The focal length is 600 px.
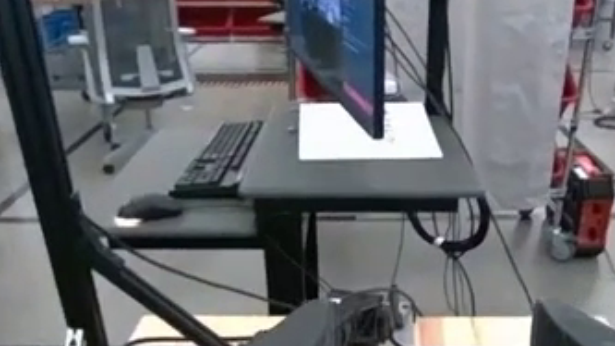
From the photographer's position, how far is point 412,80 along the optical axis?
61.93 inches

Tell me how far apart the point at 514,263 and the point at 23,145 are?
2.451 meters

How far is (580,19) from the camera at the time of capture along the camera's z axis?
7.565 ft

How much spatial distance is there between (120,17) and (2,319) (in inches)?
76.52

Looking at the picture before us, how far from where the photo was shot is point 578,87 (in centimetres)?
245.1

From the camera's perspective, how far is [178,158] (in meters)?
1.450

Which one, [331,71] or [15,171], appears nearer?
[331,71]

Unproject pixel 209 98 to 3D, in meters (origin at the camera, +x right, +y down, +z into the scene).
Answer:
(-0.766, -0.579, 4.979)

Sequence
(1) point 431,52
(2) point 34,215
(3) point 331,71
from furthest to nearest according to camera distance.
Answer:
(2) point 34,215 > (1) point 431,52 > (3) point 331,71

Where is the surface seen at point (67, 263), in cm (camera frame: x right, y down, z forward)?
(-29.4, 11.4, 76.6)

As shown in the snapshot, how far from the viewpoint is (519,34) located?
2256 millimetres

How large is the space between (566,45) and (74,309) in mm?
2074

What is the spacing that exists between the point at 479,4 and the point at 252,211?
1.442 m

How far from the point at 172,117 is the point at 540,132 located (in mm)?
2868

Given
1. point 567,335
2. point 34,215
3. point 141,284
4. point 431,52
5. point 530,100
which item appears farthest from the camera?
point 34,215

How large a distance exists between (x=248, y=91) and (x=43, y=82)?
4.490 meters

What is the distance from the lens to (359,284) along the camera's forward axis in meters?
2.550

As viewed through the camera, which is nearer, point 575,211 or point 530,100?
point 530,100

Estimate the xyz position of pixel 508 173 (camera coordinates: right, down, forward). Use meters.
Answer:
(0.854, 0.000, 2.469)

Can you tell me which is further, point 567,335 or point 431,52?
point 431,52

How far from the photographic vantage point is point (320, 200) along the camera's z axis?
1105 millimetres

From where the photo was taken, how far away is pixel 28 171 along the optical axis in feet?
2.361

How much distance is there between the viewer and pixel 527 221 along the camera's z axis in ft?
10.203
